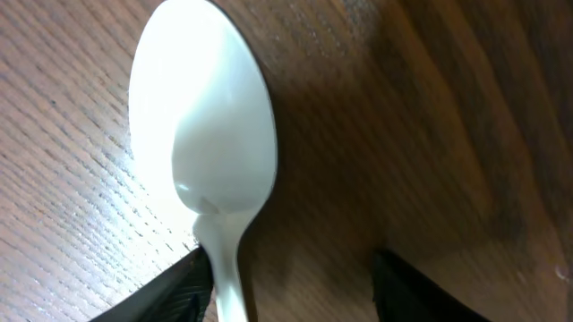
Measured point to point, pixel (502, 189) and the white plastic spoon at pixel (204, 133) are 9 centimeters apart.
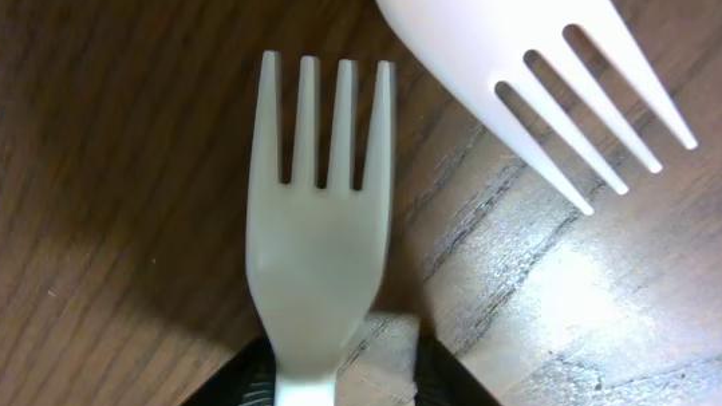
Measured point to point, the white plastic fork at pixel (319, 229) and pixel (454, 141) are 3 centimeters apart.
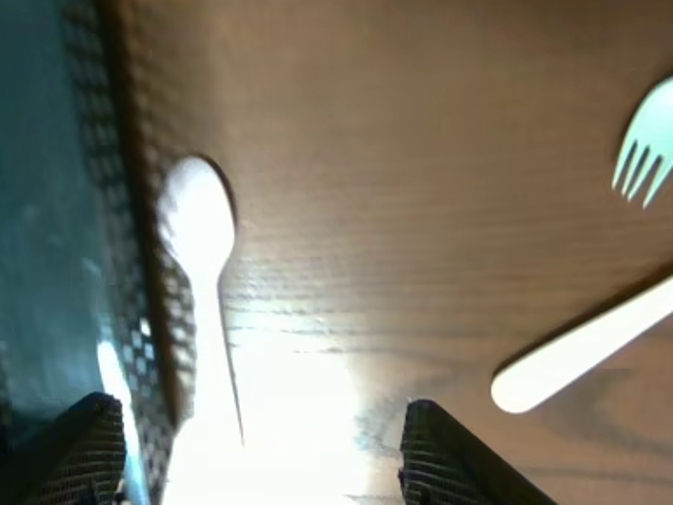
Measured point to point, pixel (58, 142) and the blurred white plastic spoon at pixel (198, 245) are 8 centimeters apart.
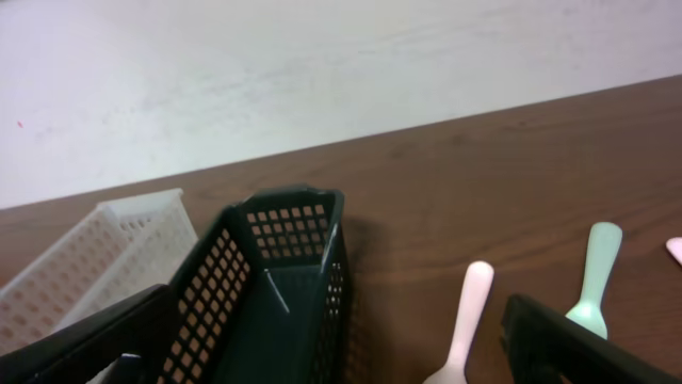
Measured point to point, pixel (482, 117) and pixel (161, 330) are 58 centimeters apart.
